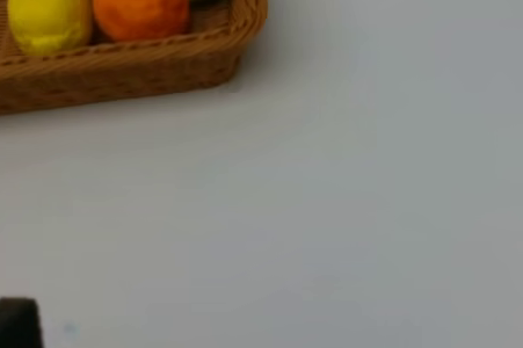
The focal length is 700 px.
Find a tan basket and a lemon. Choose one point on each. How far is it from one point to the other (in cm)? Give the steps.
Tan basket: at (84, 79), depth ≈ 51.2 cm
Lemon: at (49, 9), depth ≈ 52.0 cm
Difference in the image plane ≈ 5.9 cm
Depth difference = 52.0 − 51.2 = 0.8 cm
Distance = √(difference in the image plane² + depth difference²) = √(5.9² + 0.8²) = 6.0 cm
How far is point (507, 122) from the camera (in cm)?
49.9
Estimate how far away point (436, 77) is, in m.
0.537
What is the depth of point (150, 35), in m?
0.524
